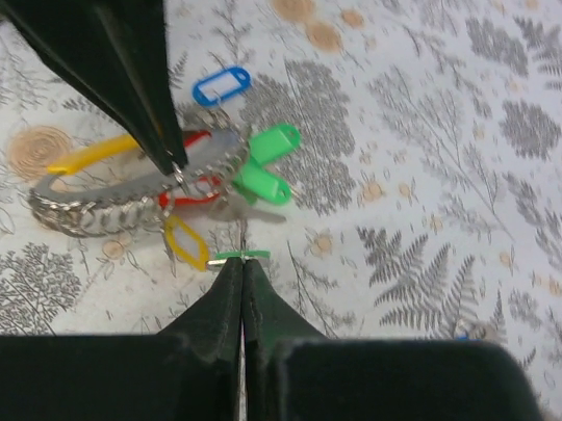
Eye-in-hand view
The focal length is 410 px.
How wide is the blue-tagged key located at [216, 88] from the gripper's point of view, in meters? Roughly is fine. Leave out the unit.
0.02
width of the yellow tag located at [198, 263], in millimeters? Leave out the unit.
19
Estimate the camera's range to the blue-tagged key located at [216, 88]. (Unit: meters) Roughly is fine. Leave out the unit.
0.29
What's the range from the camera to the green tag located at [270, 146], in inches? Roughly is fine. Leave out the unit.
11
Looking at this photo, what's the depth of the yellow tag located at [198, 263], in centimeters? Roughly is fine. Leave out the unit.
25
